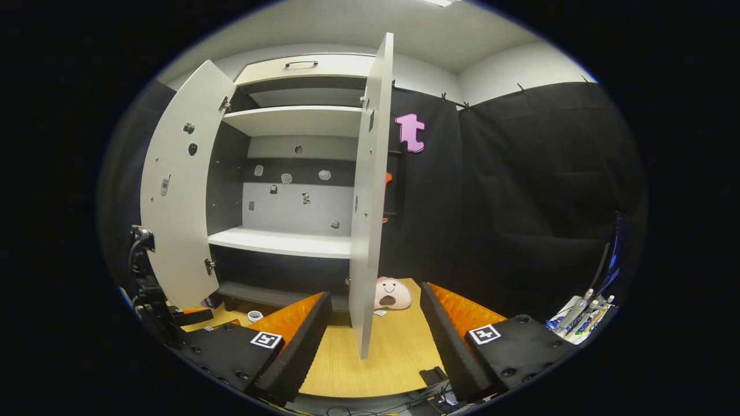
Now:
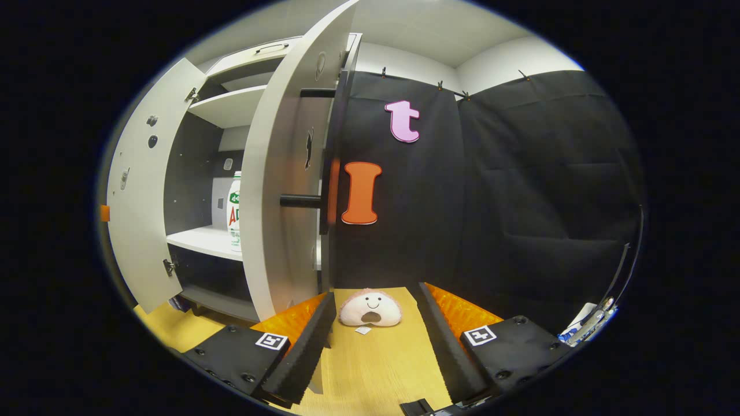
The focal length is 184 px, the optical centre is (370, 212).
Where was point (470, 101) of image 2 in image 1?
[470, 111]
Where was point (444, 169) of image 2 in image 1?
[445, 175]
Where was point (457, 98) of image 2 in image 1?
[458, 108]
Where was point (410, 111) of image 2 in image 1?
[416, 124]
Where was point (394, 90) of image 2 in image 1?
[402, 102]
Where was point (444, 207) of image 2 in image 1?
[445, 209]
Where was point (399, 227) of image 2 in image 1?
[407, 226]
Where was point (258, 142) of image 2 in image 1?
[378, 191]
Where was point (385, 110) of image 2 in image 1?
[395, 122]
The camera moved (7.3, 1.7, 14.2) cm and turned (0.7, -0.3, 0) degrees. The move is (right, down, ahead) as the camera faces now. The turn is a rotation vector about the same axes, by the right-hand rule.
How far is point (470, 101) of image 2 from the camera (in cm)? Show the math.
Same point in image 1: (470, 111)
Lens distortion: too large to triangulate
Depth ≈ 87.6 cm
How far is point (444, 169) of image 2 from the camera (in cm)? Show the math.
Same point in image 1: (445, 175)
Lens distortion: too large to triangulate
Depth ≈ 90.6 cm
